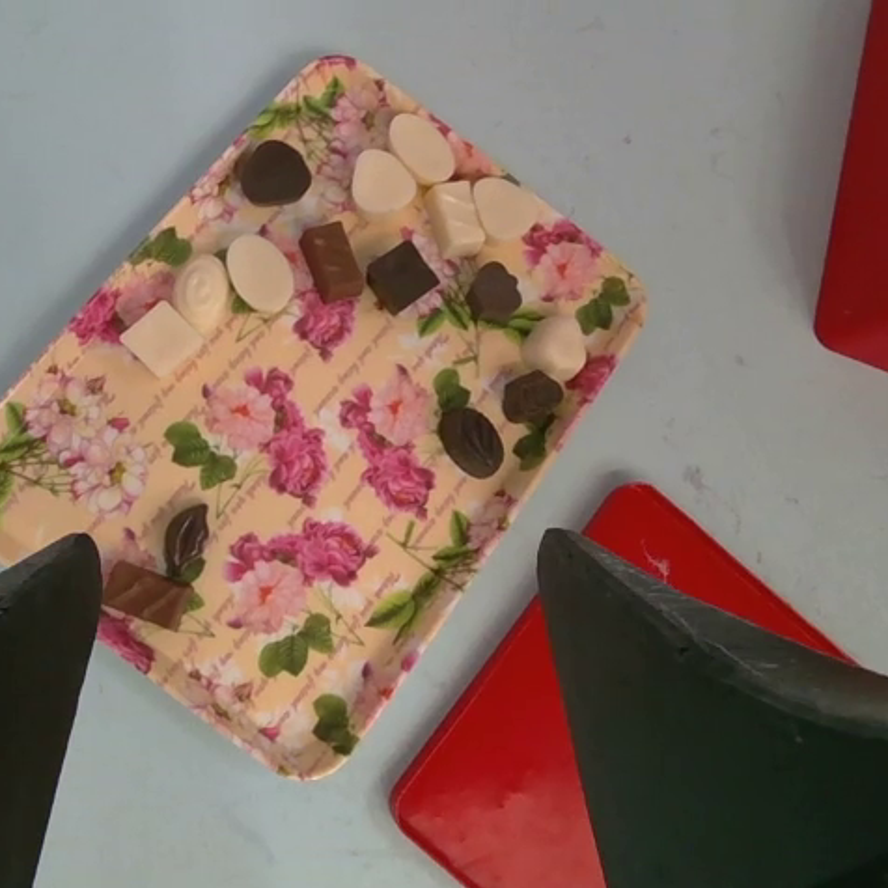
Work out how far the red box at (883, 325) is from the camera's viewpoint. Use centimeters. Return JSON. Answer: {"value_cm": 39.6}
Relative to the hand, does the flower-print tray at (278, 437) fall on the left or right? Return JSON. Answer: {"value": "left"}
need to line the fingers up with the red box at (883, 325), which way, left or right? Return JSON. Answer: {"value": "right"}
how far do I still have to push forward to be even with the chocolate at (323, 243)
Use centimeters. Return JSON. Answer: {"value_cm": 23.6}
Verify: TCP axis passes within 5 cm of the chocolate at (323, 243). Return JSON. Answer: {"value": false}
